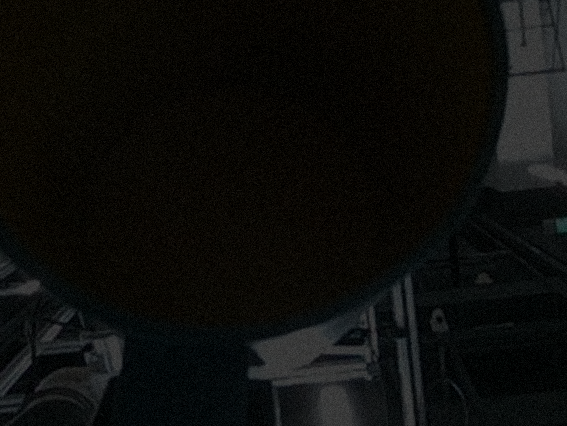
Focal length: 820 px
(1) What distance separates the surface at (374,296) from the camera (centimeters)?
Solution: 11.7 centimetres
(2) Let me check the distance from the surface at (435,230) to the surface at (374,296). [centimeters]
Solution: 1.5 centimetres
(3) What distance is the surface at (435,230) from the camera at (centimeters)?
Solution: 12.4 centimetres
